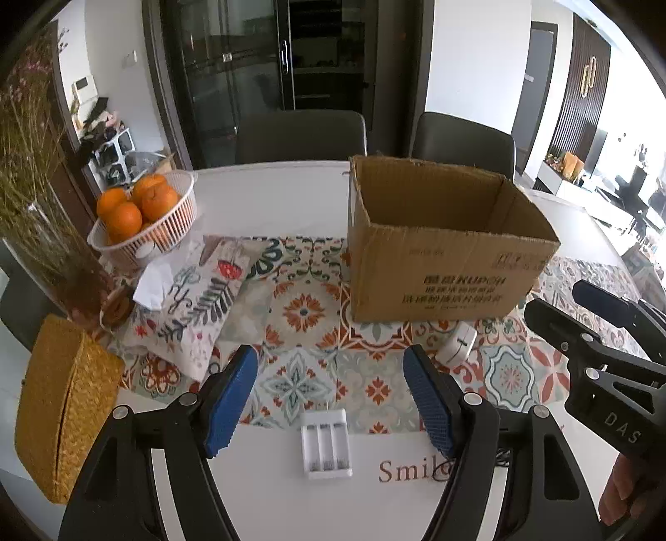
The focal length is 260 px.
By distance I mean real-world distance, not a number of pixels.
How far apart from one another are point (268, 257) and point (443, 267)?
26.3cm

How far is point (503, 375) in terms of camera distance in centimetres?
26.2

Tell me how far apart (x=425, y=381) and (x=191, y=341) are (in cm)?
25.2

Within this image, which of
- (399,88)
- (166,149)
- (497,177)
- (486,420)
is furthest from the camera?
(166,149)

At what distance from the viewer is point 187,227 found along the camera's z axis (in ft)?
1.40

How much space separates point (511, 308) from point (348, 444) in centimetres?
27.4

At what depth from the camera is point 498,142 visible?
24.89 inches

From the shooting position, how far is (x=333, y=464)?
208mm

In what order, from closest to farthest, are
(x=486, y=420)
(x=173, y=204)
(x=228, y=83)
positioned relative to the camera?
1. (x=486, y=420)
2. (x=173, y=204)
3. (x=228, y=83)

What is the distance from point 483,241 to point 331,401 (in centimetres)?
22.3

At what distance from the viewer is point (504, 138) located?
0.62 metres

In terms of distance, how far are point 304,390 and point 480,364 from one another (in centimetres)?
22.1

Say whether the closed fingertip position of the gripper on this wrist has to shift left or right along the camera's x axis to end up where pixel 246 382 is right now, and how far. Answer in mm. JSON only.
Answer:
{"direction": "left", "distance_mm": 35}

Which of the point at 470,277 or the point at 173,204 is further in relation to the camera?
the point at 173,204

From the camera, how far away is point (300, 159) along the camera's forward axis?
0.63m

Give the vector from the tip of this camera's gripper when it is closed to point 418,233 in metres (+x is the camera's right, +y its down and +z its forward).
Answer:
(0.072, -0.075, 0.067)

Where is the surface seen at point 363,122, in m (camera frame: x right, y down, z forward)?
(0.088, -0.422, 0.575)

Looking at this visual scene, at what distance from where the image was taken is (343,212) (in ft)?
1.51

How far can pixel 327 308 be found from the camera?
1.089ft

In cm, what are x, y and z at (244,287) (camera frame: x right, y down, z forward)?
(-12.3, 0.7, 35.5)

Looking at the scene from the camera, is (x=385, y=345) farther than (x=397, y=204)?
No

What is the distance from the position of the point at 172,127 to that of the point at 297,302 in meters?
1.62

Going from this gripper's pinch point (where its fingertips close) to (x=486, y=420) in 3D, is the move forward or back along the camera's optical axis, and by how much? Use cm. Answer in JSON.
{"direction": "back", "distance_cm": 7.0}

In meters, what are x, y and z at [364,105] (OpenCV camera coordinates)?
(0.217, -1.105, 1.311)

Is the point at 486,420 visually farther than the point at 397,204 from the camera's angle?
No

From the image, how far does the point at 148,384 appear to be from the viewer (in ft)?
0.84

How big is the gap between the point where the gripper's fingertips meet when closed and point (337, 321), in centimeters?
19.0
